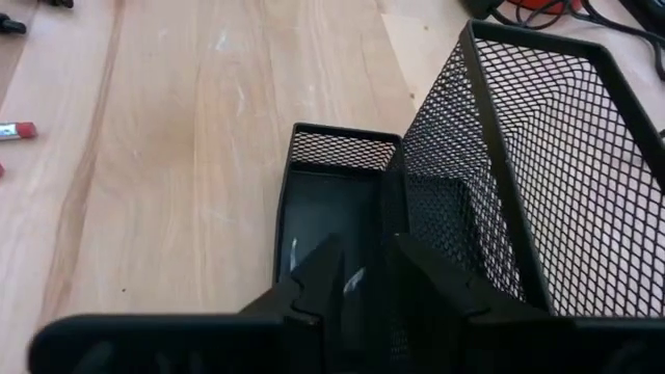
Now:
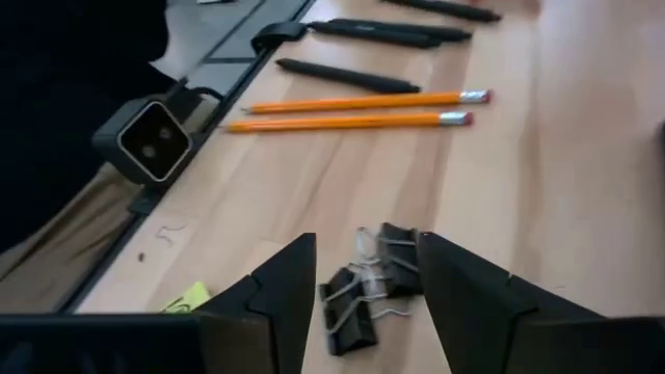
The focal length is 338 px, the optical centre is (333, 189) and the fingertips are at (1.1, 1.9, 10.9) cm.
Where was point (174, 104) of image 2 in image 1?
out of view
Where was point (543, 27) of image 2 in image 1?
[124, 26]
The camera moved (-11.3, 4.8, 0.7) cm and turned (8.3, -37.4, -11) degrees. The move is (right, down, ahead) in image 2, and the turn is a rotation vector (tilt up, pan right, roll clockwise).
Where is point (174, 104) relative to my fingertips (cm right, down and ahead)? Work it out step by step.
Match in image 1: out of view, so can't triangulate
Estimated depth: about 24.5 cm
Right of the camera: about -11.7 cm
Down from the camera: about -6.2 cm
Offset = (right, down, depth) - fingertips = (-11.7, -6.2, 24.5) - (1.1, 1.9, 10.9) = (-12.8, -8.1, 13.6) cm
Between the fingers? no
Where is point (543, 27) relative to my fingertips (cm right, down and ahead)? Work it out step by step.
Match in image 1: (124, 26)
Lens distortion: small
Corrected for the turn = (124, 26) rotated by (-8.3, 37.4, 11) degrees = (393, 89)
Shift in x = 393 - 543 = -150 px
Pixels from centre = 393 - 333 = 60 px
Depth = (focal length * move right - pixels from centre * move ahead) / shift = (338 * (-11.3) - 60 * 0.7) / (-150) = (-3819.4 - 42) / (-150) = -3861.4 / (-150) = 25.7 cm
Right of the camera: about 16.2 cm
Down from the camera: about -12.4 cm
Offset = (right, down, depth) - fingertips = (16.2, -12.4, 25.7) - (1.1, 1.9, 10.9) = (15.1, -14.3, 14.8) cm
Between the fingers? no
